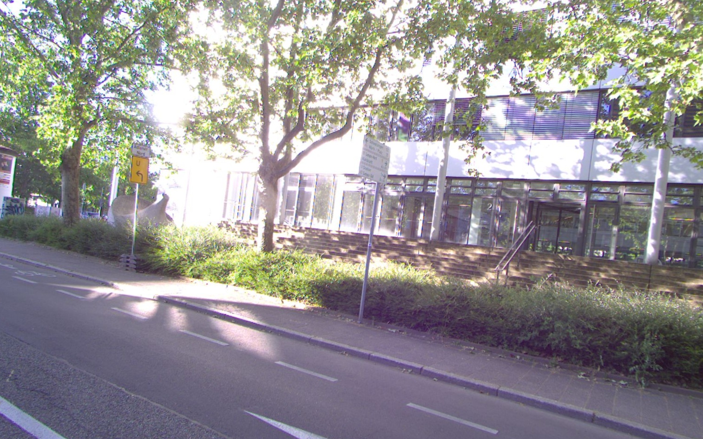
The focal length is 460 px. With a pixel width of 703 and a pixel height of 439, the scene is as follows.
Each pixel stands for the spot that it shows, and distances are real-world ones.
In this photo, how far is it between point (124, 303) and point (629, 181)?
60.2ft

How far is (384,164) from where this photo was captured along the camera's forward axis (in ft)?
30.5

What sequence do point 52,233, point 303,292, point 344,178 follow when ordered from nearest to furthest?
point 303,292 → point 52,233 → point 344,178

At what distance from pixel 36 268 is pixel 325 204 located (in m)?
25.0

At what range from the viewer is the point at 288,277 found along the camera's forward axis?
11.0m

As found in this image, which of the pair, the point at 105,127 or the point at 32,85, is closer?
the point at 32,85

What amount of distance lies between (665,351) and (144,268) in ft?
40.9

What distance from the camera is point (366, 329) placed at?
340 inches

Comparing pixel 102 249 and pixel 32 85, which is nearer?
pixel 102 249

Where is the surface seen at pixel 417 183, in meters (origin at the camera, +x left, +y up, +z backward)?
(-4.13, 2.14, -28.74)

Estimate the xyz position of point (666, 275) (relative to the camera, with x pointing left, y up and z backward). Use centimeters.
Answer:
(-951, -162, -1353)

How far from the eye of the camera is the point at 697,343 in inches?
253

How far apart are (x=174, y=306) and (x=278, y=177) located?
4225 mm

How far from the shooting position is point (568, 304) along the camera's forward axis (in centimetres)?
758

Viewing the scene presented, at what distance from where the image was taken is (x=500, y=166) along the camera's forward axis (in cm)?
2110

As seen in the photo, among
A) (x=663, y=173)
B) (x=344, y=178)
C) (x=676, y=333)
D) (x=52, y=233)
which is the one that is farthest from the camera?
(x=344, y=178)

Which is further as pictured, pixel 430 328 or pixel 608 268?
pixel 608 268

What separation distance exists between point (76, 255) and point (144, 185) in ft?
14.5

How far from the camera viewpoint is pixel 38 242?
56.1ft

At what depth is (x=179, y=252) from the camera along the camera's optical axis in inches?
500

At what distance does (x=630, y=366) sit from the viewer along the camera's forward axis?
6.78 meters

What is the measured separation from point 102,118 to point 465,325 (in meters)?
17.1

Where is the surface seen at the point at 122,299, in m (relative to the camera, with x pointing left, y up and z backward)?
(4.63, -1.57, -9.30)
